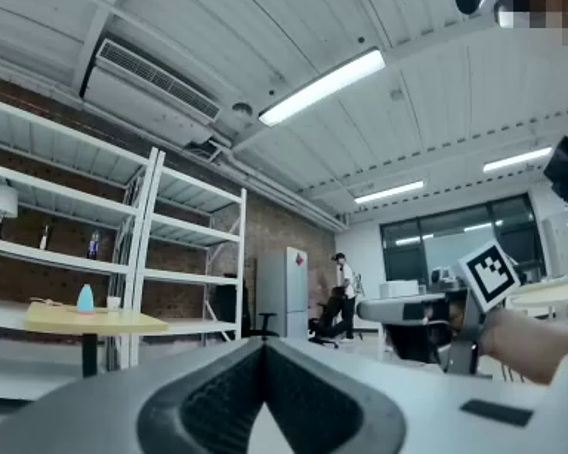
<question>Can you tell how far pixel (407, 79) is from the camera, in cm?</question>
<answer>192.5</answer>
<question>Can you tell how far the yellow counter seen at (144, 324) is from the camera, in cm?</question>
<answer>80.5</answer>
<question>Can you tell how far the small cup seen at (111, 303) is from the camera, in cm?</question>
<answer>94.3</answer>
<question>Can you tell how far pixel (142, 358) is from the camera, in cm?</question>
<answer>166.7</answer>
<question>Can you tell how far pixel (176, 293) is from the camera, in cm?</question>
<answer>213.1</answer>
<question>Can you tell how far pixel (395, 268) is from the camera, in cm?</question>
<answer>482.2</answer>
